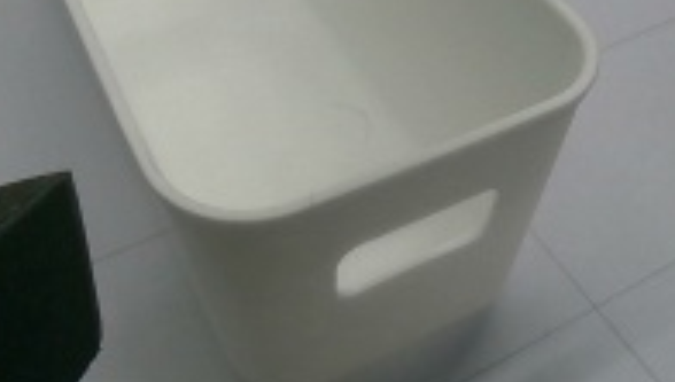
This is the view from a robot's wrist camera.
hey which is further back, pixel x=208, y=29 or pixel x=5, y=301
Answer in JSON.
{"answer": "pixel x=208, y=29"}
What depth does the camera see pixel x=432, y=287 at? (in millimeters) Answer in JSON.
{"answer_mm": 189}
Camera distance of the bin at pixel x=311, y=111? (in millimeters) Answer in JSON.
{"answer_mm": 278}
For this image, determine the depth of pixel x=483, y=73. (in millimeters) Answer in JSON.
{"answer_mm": 203}
